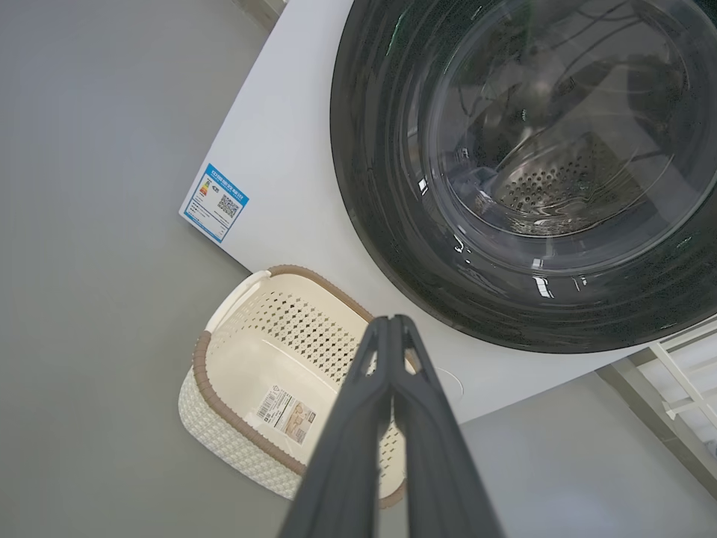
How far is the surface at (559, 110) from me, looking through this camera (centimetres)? about 34 centimetres
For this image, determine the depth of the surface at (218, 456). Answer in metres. about 0.43 metres
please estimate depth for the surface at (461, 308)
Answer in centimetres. about 43 centimetres
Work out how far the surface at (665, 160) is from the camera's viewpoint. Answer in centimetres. about 31 centimetres
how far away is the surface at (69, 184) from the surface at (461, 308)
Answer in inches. about 21 inches
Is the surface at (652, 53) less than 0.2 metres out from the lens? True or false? false
